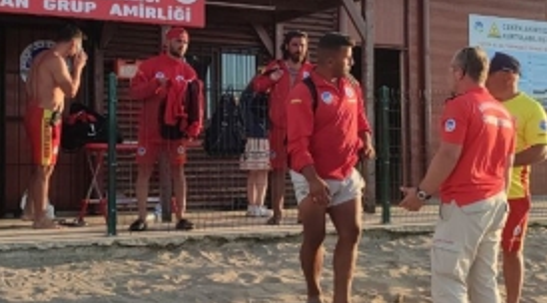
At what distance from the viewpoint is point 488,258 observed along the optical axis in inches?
170

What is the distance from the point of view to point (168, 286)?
584 cm

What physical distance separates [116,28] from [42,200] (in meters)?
3.54

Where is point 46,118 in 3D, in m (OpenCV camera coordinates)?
(-1.90, -0.28, 6.98)

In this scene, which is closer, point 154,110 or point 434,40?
point 154,110

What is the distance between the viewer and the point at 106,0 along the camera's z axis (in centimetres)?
866

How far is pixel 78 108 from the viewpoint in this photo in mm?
8289

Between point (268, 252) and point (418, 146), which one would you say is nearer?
point (268, 252)

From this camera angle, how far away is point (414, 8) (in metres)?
12.1

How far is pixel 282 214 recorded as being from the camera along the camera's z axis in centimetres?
867

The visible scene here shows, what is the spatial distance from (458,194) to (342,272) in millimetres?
1131

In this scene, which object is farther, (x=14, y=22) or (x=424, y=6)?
(x=424, y=6)

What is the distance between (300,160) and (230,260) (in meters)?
2.23

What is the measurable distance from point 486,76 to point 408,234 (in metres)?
3.77

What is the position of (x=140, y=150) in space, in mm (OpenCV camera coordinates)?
(-1163, -10, 7299)

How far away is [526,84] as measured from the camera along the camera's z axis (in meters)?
12.9

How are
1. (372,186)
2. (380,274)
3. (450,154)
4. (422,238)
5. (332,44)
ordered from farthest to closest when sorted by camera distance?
(372,186)
(422,238)
(380,274)
(332,44)
(450,154)

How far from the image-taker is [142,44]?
1049 centimetres

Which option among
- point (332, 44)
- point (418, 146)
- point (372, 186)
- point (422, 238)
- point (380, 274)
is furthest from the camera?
point (418, 146)

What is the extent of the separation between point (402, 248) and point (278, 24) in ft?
15.0

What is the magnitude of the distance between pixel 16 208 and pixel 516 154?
6.53 meters

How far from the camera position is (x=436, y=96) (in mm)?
12093

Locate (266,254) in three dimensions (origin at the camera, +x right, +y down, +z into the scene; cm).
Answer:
(-6, 86, 701)
